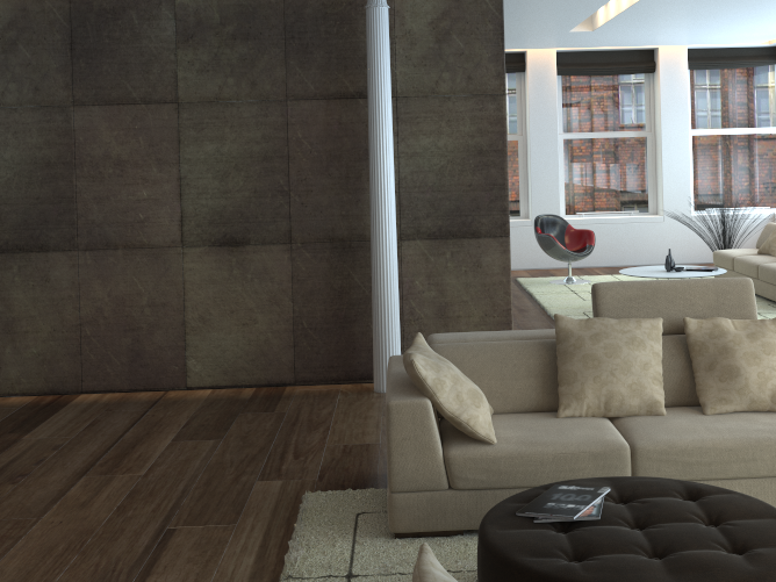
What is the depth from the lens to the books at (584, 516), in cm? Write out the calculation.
Edges: (534, 521), (604, 500)
Actual span parallel to the image plane ≈ 24.9 cm
Span in the image = √((604 - 534)² + (521 - 500)²) = 73 px
Focal length ≈ 1030 px
Distance = focal length · actual span / span in the image = 1030 · 24.9 / 73 = 351.3 cm
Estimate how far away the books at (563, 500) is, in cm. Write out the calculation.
Edges: (516, 511), (600, 511)
Actual span parallel to the image plane ≈ 28.9 cm
Span in the image = 600 - 516 = 84 px
Distance = focal length · actual span / span in the image = 1030 · 28.9 / 84 = 354.4 cm
